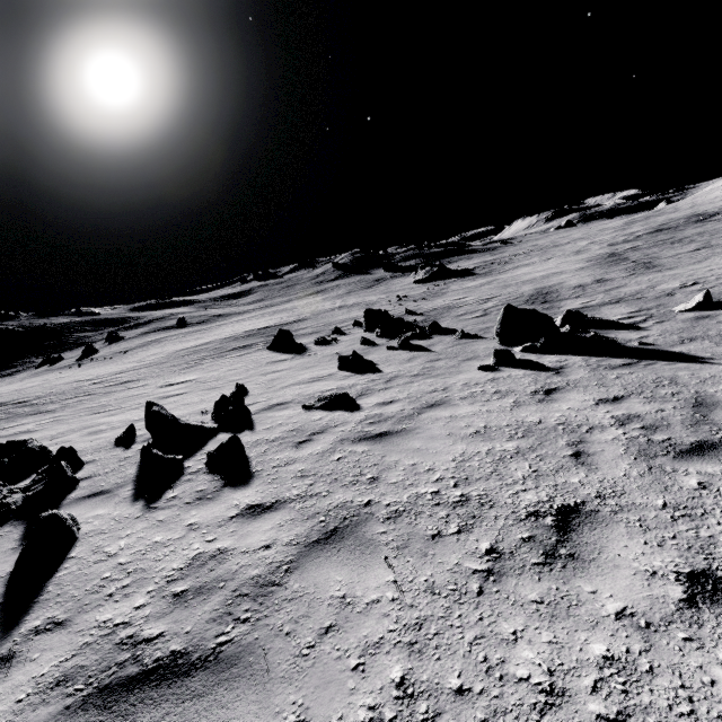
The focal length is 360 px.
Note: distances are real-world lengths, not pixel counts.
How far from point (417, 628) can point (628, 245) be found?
1752 inches

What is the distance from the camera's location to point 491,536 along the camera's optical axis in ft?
10.8

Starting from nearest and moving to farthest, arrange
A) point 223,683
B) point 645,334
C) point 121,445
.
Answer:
point 223,683 < point 121,445 < point 645,334

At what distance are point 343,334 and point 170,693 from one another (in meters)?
19.9

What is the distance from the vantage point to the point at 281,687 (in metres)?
2.23

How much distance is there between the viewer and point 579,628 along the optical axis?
233cm

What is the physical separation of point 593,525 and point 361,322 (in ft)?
74.7

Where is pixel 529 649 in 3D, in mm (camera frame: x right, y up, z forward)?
(1049, -1793, 2246)

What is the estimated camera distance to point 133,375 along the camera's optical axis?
22.2m

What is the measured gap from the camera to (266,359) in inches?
719

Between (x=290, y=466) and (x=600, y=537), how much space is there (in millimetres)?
3839

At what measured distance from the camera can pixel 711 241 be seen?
25875 mm

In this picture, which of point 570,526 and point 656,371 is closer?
point 570,526

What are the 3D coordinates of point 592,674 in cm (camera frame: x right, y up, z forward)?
(132, -179, 206)

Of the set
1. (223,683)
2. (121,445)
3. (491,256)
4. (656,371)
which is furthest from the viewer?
(491,256)

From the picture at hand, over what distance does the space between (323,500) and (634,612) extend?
296cm

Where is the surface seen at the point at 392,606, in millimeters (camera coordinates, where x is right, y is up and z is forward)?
(232, -1835, 2699)

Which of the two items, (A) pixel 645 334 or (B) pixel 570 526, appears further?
(A) pixel 645 334

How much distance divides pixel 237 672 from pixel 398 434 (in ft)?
13.0

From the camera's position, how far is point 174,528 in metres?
4.16

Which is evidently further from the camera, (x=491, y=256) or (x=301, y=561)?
(x=491, y=256)

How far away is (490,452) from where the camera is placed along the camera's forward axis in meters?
4.88

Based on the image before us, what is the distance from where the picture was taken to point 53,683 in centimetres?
247
